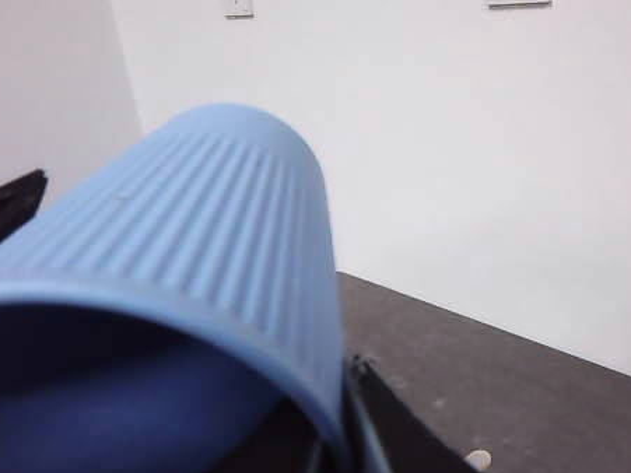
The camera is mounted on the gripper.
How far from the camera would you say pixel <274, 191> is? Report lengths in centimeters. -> approx. 14.2 centimeters
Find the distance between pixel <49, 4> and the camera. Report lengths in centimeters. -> approx. 119.6 centimeters
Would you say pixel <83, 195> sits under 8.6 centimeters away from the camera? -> no
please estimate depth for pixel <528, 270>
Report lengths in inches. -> approx. 33.6 inches
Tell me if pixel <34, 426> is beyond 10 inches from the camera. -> no
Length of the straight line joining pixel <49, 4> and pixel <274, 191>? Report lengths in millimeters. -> approx. 1227 millimeters
